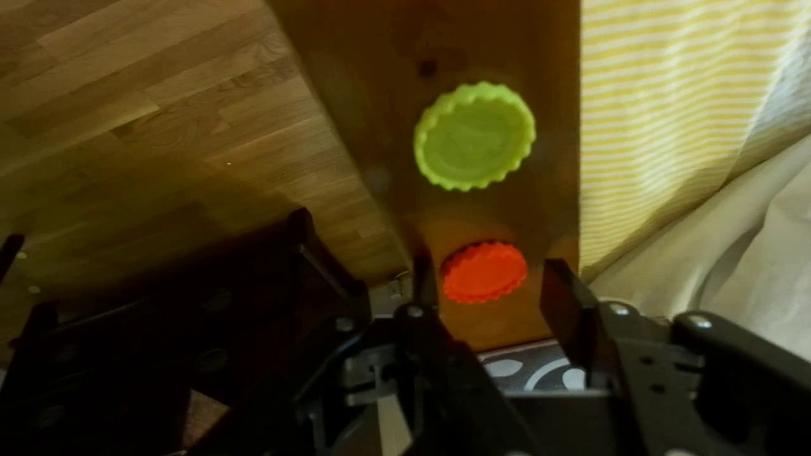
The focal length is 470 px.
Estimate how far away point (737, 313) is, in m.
0.287
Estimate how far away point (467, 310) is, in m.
0.202
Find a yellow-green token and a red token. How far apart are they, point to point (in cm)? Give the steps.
Yellow-green token: at (476, 136), depth ≈ 12.3 cm
Red token: at (485, 272), depth ≈ 17.0 cm
Gap in the image plane ≈ 4.1 cm
Depth gap = 17.0 − 12.3 = 4.7 cm
Straight-line distance = √(gap in the image plane² + depth gap²) = √(4.1² + 4.7²) = 6.2 cm
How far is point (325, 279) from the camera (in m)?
1.365
